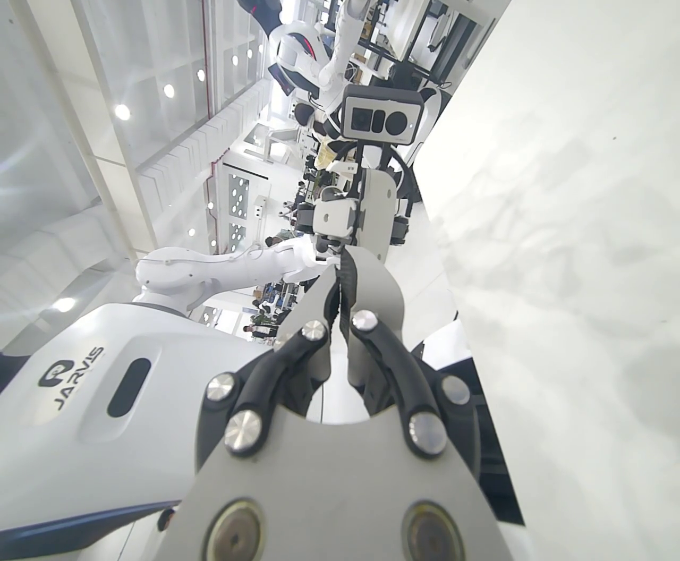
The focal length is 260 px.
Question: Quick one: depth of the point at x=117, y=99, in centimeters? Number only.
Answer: 311.7

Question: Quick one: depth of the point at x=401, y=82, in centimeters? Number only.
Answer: 248.9

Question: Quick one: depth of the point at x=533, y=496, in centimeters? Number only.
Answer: 17.5

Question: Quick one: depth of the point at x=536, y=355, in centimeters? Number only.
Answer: 19.9

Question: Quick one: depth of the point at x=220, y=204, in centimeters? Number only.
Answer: 542.9

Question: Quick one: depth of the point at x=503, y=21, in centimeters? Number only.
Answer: 36.1

